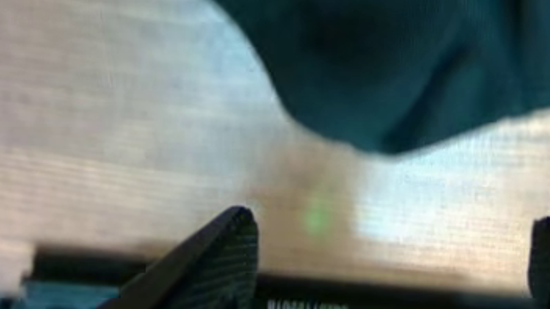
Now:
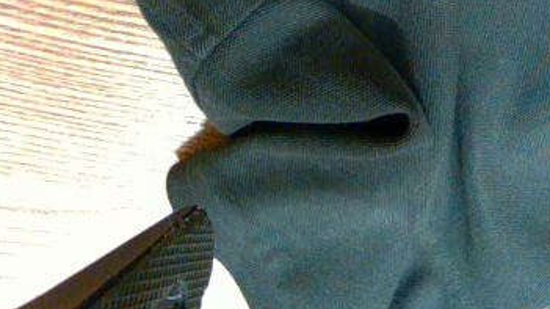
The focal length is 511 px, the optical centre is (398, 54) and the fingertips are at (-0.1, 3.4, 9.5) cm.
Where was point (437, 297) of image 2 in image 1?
[480, 76]
